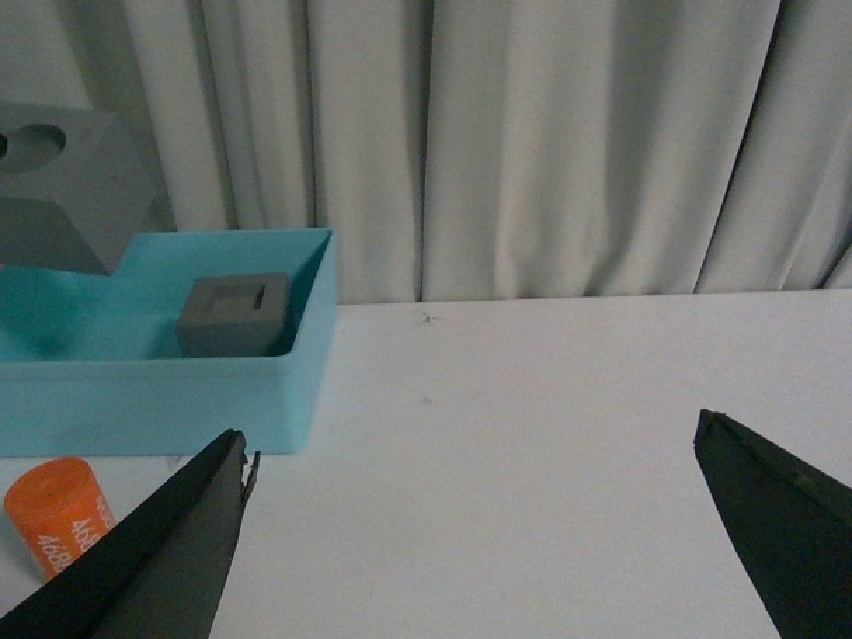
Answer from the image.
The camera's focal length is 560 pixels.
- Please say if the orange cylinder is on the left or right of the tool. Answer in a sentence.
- I'd say left.
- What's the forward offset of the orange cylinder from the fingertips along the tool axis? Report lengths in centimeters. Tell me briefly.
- 14.8 cm more.
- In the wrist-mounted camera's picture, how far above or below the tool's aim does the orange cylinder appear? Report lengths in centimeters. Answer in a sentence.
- Offset is 19.8 cm down.
